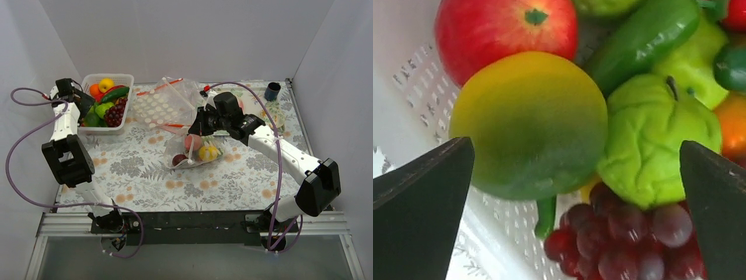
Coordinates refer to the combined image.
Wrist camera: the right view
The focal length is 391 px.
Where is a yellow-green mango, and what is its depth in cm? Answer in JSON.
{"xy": [529, 122], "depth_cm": 15.8}
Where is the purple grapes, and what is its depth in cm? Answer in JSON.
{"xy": [621, 251], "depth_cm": 19.5}
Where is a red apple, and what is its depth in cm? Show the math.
Pixel: (505, 19)
Opposite edges: (434, 33), (571, 1)
Span in the image = sqrt((571 - 434)**2 + (33 - 1)**2) = 141 px
Real span ~ 7.0 cm
Depth = focal length * real span / span in the image = 391 * 7.0 / 141 = 19.4 cm
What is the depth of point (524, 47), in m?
0.19
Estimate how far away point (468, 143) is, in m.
0.15
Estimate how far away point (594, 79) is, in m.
0.21
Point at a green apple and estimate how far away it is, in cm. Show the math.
Pixel: (656, 138)
Opposite edges: (612, 189), (690, 95)
Span in the image = sqrt((690 - 612)**2 + (189 - 95)**2) = 122 px
Real span ~ 6.1 cm
Depth = focal length * real span / span in the image = 391 * 6.1 / 122 = 19.6 cm
